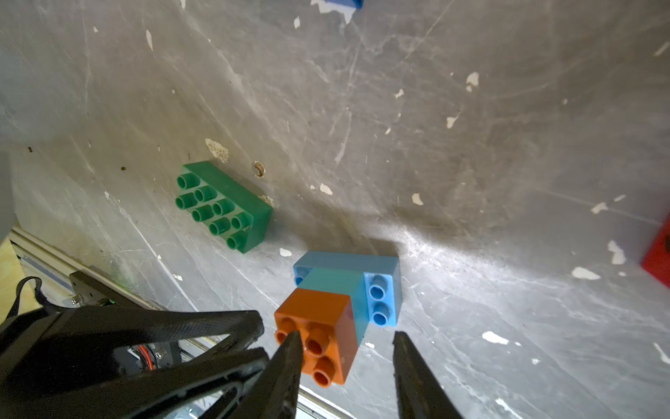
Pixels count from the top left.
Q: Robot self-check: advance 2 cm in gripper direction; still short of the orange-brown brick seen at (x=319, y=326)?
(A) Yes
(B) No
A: B
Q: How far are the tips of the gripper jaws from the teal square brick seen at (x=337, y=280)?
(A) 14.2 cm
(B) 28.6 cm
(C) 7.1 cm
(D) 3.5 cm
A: D
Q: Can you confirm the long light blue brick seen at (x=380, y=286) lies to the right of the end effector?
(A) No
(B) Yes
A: B
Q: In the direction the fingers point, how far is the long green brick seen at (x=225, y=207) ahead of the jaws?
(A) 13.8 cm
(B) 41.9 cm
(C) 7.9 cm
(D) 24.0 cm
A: C
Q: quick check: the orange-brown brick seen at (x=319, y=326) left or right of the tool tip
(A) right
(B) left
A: B
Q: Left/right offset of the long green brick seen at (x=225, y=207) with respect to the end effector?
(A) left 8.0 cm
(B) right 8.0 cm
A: A
